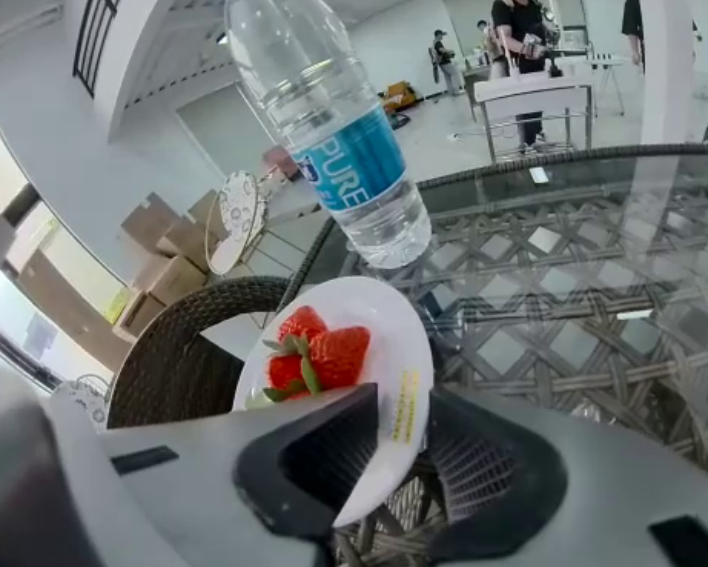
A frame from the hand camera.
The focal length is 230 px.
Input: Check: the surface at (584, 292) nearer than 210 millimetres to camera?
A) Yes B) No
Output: A
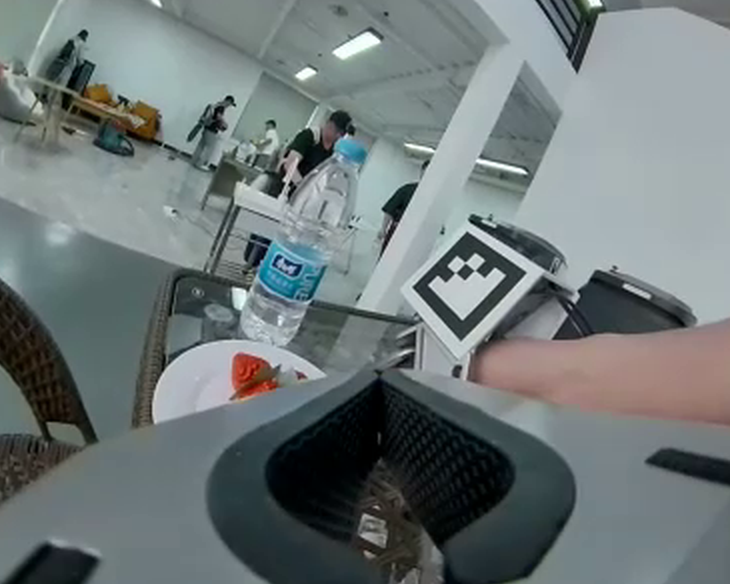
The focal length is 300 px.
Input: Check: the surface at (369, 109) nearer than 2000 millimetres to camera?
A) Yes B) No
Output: B
